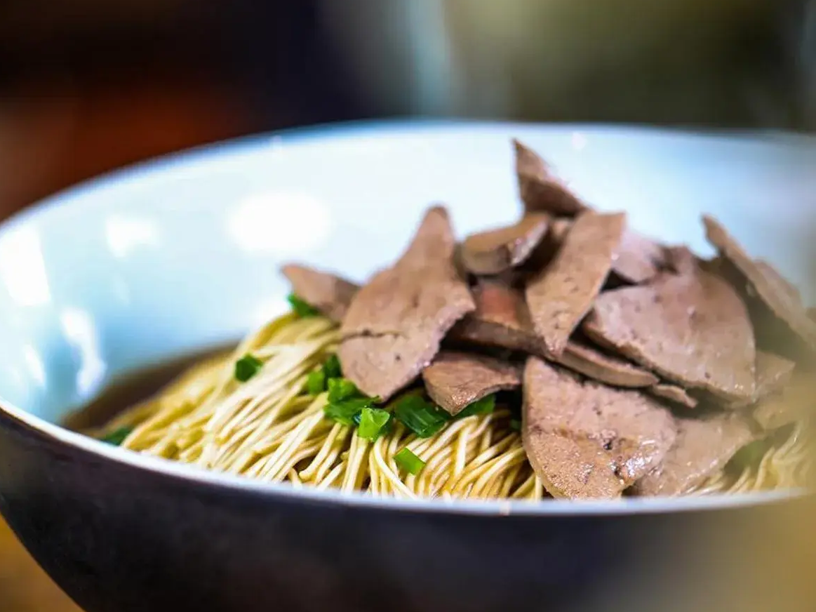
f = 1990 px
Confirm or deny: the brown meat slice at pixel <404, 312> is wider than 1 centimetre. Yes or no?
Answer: yes
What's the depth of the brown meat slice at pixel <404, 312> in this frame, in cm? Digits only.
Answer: 50.1
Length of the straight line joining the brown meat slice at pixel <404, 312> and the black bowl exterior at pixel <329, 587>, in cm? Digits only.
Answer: 12.4
